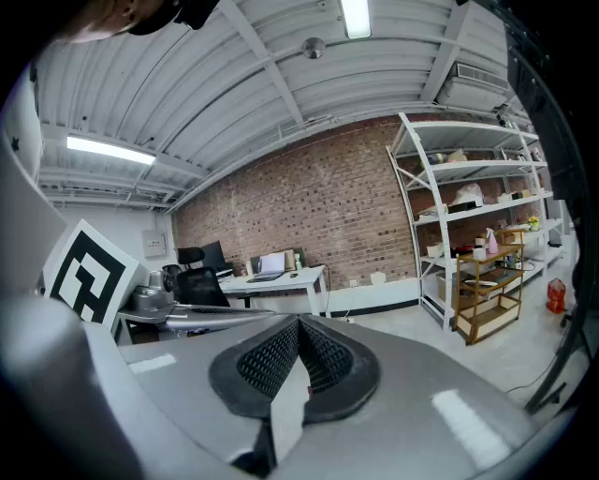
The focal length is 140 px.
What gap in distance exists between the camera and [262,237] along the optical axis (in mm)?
2040

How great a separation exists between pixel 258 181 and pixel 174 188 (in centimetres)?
209.1

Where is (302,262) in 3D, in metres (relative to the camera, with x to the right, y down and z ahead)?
(0.037, 0.240, 1.734)

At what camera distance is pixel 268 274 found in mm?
1640

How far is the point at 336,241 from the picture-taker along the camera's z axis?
5.672 feet

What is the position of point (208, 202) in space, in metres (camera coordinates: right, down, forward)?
(-1.748, -0.774, 2.385)

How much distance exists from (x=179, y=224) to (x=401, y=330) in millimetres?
4435

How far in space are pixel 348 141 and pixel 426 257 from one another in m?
1.704

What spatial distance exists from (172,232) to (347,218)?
4.039m

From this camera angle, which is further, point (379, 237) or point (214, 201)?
point (214, 201)

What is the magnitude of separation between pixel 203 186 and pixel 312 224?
86.67 inches

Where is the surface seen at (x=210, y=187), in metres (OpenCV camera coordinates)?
(-1.717, -1.064, 2.356)

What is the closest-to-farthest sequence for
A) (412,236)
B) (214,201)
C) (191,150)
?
(412,236), (191,150), (214,201)

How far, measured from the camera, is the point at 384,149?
1.446 metres

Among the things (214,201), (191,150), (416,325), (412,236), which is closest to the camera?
(416,325)

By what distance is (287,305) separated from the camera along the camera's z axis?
6.347 feet

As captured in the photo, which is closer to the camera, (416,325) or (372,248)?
(416,325)

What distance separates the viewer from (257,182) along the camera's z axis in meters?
2.012

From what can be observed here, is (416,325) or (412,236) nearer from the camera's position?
(416,325)

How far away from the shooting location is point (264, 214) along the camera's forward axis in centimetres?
200.8

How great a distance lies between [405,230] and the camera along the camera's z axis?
1448 mm

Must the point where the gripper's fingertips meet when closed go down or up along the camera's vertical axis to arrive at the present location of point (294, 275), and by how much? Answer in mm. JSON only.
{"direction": "down", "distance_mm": 262}

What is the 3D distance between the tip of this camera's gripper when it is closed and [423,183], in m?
1.511

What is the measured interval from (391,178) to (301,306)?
2019mm

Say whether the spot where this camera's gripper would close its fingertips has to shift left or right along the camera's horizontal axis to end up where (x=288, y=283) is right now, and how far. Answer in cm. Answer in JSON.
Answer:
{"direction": "left", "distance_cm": 8.9}

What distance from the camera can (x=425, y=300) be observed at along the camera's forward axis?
1.243 m

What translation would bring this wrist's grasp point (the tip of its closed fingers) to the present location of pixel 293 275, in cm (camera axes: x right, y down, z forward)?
(-5.4, 26.1, 123.9)
